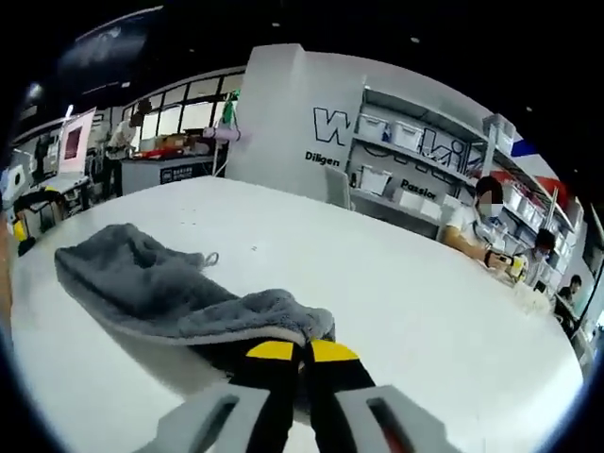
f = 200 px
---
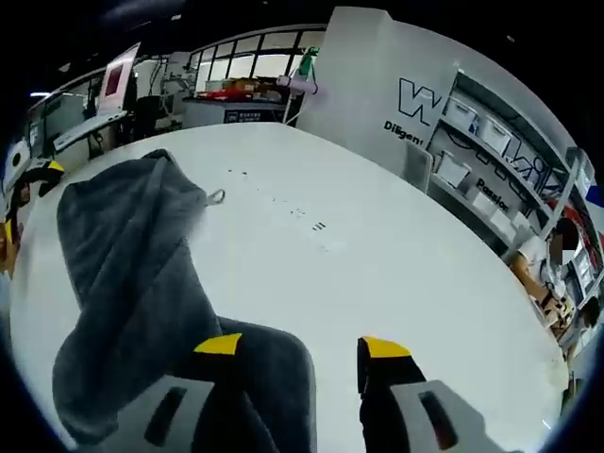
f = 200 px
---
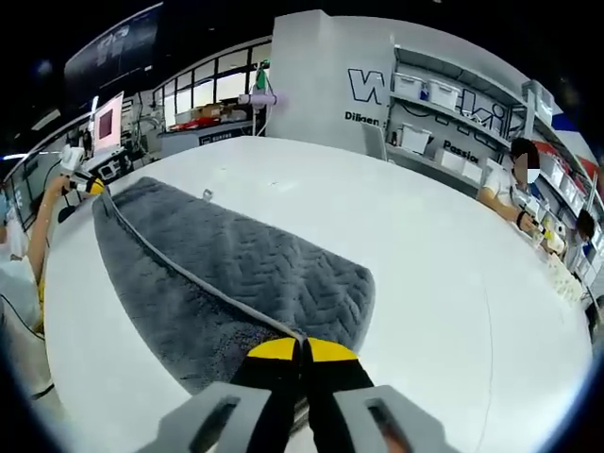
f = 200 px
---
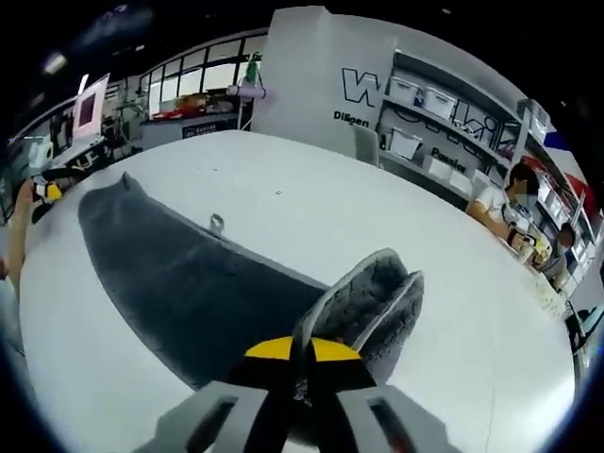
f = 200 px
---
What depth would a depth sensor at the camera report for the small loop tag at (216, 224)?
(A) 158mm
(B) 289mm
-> B
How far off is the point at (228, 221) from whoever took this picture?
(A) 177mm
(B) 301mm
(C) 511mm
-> B
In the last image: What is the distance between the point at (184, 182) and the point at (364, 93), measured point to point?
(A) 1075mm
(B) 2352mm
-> B
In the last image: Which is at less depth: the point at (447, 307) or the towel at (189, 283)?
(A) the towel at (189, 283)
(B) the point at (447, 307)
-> A
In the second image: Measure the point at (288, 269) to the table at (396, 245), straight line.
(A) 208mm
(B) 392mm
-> A
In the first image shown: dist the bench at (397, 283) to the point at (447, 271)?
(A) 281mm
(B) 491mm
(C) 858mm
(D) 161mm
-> A
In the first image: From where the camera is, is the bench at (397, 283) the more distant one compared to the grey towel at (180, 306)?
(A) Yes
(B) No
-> A
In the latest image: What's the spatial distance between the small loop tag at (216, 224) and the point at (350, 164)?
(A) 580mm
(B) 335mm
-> A
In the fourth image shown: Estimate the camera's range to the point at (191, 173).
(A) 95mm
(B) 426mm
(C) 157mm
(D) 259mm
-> B
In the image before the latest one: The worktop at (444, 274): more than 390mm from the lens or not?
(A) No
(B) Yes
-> A
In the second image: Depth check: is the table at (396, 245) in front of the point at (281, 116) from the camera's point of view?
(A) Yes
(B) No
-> A
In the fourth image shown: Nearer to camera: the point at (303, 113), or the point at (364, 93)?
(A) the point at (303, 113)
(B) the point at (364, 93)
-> B
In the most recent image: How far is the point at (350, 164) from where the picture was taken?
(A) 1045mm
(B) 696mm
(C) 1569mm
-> B
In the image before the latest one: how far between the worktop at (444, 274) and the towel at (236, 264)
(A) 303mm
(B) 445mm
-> A
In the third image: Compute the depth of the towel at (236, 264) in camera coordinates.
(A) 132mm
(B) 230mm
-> B
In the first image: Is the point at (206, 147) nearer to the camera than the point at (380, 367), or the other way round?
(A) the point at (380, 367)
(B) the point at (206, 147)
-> A
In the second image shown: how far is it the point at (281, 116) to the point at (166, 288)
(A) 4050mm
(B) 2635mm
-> B
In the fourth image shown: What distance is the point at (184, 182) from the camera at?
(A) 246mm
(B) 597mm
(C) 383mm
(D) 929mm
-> C
